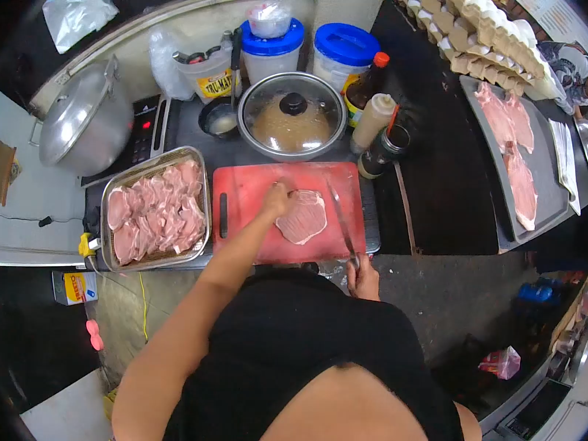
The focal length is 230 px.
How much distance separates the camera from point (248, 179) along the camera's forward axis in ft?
1.883

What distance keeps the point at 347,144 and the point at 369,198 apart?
0.176 metres

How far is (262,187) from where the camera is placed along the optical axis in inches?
22.74

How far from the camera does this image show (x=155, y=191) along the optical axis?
515 mm

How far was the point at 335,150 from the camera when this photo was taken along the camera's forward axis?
0.645 m

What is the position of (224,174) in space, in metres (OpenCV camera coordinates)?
(-0.186, -0.124, 0.576)

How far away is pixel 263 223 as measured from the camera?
0.438 meters

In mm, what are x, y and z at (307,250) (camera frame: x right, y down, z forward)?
(33, 74, 561)

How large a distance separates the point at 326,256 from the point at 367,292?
0.546 ft

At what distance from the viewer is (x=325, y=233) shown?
0.568 metres

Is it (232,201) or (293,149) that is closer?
(293,149)

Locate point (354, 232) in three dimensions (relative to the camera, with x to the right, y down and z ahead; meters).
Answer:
(0.152, 0.031, 0.559)

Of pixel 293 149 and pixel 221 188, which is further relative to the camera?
pixel 221 188

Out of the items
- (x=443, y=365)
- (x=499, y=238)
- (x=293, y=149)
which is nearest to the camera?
(x=499, y=238)

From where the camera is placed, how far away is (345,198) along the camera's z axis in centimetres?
57.9

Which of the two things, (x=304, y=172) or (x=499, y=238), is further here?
(x=304, y=172)

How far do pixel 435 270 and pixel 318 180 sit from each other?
1203mm

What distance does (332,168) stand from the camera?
594mm

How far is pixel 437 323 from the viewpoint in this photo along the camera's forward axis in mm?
1283

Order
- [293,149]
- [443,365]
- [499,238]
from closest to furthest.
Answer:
[499,238] < [293,149] < [443,365]

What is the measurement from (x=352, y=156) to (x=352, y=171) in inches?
3.33

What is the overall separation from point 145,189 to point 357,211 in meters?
0.574

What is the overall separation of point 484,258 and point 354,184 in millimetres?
1475
